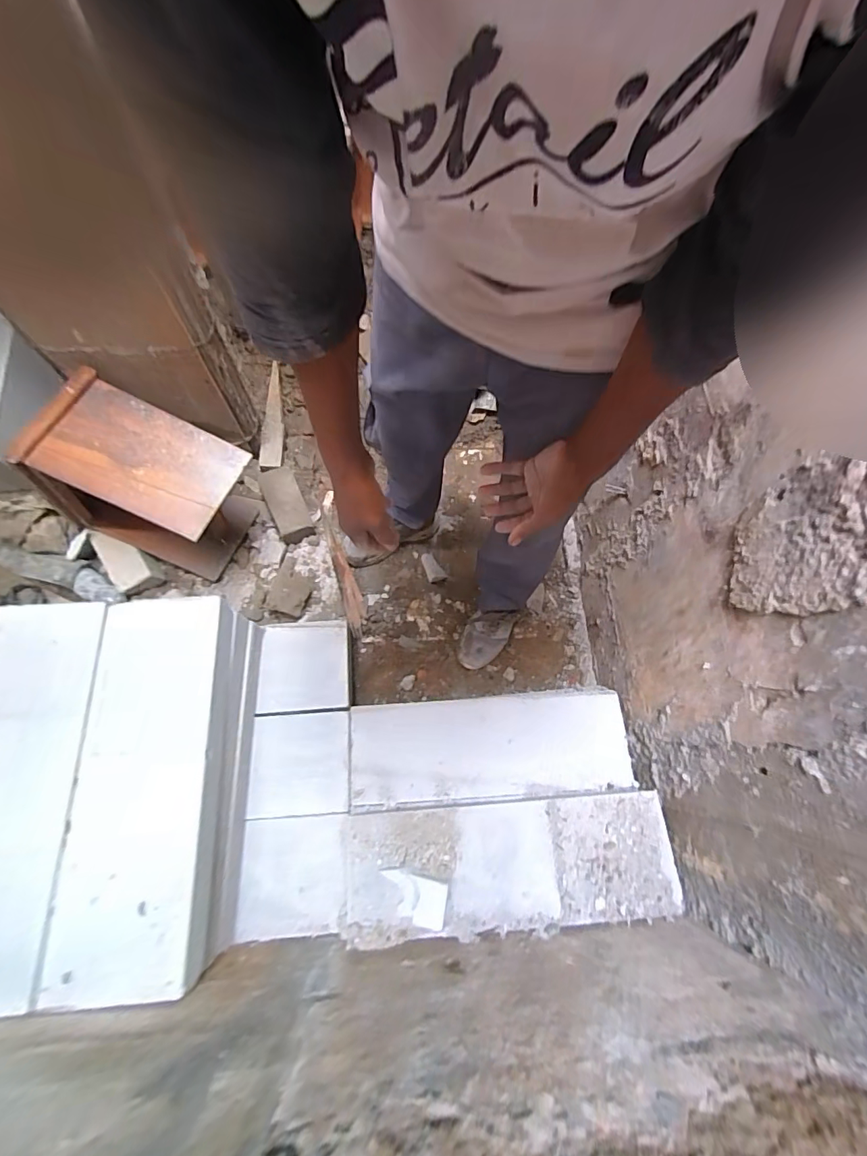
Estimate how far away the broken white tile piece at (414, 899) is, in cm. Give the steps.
Opposite edges: (381, 871), (441, 930)
Physical size ≈ 14.9 cm
Size in pixels = √((441 − 381)² + (930 − 871)²) = 84 px
Focal length ≈ 460 px
Distance from the camera = focal length × physical size / size in pixels = 460 × 14.9 / 84 = 81.6 cm
